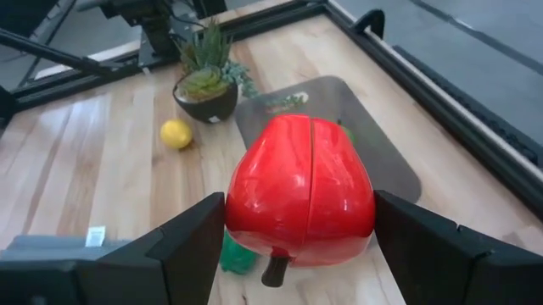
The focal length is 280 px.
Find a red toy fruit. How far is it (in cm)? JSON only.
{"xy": [300, 204], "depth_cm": 8.6}
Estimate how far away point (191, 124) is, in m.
0.460
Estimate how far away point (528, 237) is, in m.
0.260
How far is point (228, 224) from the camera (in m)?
0.100
